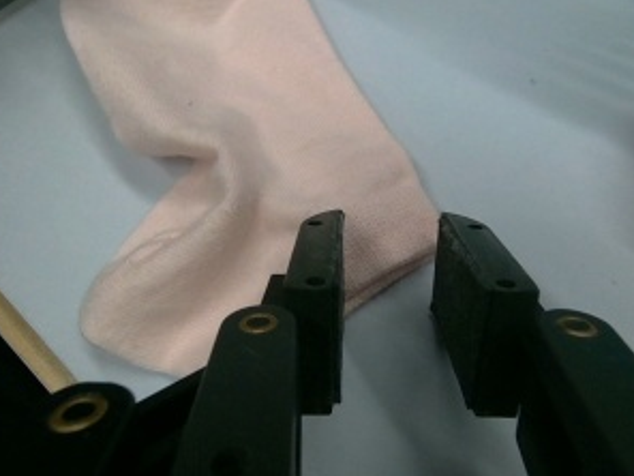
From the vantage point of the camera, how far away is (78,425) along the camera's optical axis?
57 mm

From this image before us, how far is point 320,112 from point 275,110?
0.55 inches

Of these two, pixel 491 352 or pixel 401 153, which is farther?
pixel 401 153

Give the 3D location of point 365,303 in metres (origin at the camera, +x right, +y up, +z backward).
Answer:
(0.012, -0.016, -0.115)

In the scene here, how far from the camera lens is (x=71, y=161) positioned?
0.155m

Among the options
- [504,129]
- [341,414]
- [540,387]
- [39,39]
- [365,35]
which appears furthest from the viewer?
[39,39]

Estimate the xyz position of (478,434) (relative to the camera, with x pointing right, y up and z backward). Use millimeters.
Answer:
(35, -42, -97)

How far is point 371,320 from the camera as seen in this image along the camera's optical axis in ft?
0.370

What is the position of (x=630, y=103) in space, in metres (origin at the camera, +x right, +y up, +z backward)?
(0.087, 0.037, -0.121)

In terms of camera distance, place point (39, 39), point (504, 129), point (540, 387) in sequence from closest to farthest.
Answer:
point (540, 387) → point (504, 129) → point (39, 39)

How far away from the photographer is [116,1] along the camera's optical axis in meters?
0.170

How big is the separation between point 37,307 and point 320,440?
0.087 m

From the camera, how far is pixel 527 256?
11.0cm

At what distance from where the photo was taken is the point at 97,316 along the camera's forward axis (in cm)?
11.0

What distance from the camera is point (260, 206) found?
0.116m

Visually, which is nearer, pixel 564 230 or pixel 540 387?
pixel 540 387

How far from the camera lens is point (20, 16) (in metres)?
0.194

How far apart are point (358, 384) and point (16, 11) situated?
0.661 feet

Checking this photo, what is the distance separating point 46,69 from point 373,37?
0.120m

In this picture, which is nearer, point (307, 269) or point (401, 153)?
point (307, 269)

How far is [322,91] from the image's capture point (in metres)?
0.143

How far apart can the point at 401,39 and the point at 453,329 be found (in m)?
0.104

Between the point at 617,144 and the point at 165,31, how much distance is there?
0.481 ft
